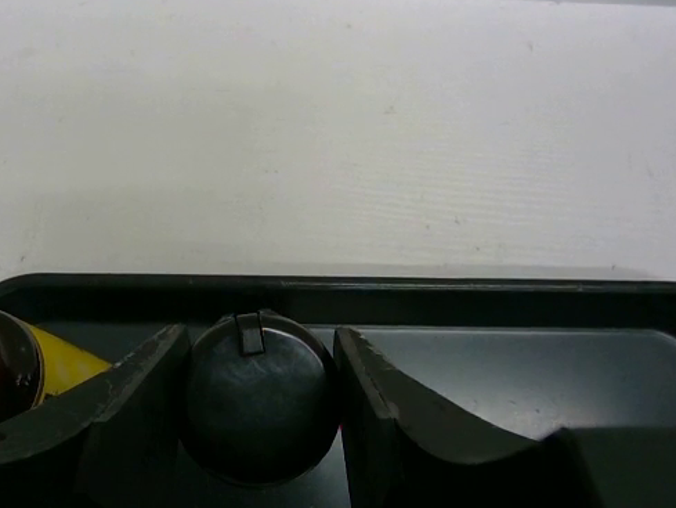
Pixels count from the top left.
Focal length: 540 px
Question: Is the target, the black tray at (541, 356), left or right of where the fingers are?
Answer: Right, as far as I can tell.

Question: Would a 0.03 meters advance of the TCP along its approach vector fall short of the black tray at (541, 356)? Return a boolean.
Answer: True

